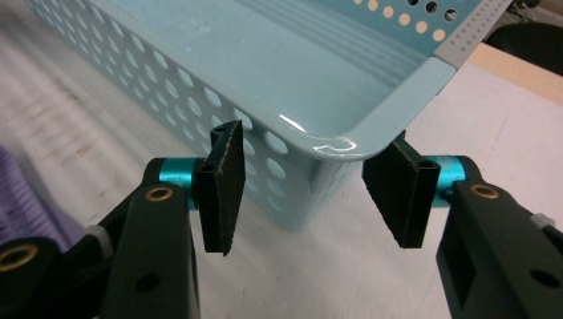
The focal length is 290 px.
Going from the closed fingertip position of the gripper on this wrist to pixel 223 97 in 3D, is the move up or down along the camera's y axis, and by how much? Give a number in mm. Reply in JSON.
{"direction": "up", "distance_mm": 27}

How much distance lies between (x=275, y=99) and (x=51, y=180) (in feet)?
0.456

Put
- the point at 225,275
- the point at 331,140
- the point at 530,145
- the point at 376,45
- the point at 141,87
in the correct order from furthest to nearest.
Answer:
the point at 376,45, the point at 530,145, the point at 141,87, the point at 225,275, the point at 331,140

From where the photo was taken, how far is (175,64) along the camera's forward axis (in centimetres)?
10.8

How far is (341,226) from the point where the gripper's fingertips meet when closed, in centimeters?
5.5

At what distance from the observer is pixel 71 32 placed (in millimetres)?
195

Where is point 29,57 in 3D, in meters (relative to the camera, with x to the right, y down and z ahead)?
(-0.182, -0.073, 0.207)

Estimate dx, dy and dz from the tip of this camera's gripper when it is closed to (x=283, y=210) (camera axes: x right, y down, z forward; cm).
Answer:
(-0.8, 1.6, 1.5)

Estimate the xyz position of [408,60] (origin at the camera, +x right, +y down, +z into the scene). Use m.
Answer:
(0.103, -0.080, 0.232)

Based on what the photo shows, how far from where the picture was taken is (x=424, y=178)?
0.245 ft

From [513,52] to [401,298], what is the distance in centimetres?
79.0

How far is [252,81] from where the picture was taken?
20.9cm

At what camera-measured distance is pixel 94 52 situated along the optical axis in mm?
185

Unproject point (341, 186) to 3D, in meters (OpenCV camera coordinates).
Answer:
(0.035, 0.016, 0.166)

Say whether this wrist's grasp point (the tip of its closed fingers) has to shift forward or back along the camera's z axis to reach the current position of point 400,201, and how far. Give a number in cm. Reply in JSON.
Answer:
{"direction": "back", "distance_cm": 3.0}

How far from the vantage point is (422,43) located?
23.1 cm

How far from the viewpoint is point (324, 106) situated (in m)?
0.199

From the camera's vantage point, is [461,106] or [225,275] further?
[461,106]

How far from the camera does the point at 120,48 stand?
15.1cm

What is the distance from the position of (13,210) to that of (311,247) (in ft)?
0.487

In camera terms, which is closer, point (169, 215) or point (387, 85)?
point (169, 215)

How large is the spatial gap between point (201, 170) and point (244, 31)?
0.203 meters

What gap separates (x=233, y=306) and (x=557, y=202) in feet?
0.643

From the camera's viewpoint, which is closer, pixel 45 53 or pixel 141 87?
pixel 141 87

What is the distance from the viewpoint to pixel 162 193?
0.073 meters

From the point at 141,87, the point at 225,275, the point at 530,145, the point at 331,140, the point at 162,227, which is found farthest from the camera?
the point at 530,145
